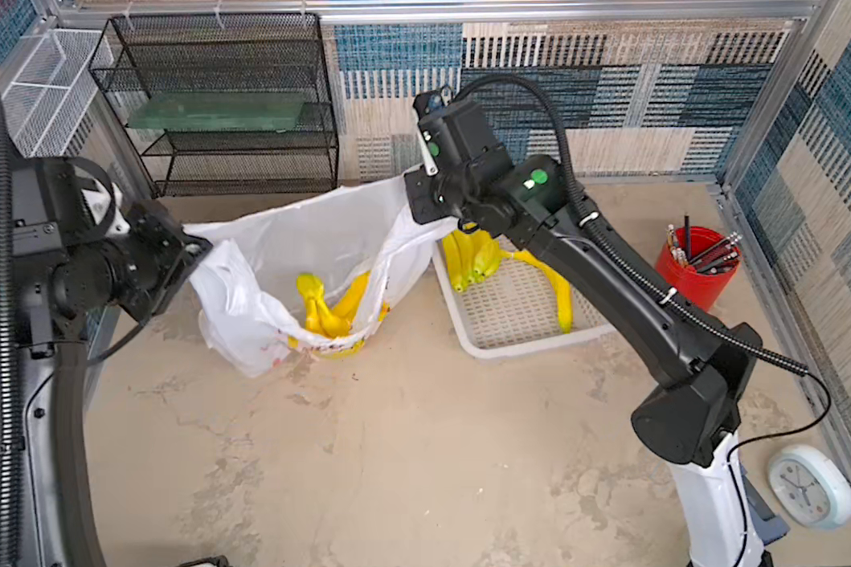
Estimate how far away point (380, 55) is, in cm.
105.3
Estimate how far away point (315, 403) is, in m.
0.94
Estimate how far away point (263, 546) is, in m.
0.81
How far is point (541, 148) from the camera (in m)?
1.22
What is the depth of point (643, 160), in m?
1.25
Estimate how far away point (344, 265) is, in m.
1.02
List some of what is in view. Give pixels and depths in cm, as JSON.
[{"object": "black wire shelf rack", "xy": [248, 95], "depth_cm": 110.1}, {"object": "green board on shelf", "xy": [160, 111], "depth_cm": 100.5}]
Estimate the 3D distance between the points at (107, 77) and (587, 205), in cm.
75.7
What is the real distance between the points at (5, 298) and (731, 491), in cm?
64.2
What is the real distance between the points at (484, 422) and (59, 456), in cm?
64.1
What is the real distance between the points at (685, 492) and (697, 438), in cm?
7.0
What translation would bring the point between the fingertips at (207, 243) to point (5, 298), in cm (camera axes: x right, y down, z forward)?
-3.9, 3.5, -26.4
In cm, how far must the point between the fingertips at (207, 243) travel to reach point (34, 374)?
28.4
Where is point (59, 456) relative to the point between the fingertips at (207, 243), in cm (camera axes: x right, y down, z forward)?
-0.3, 13.5, -26.7
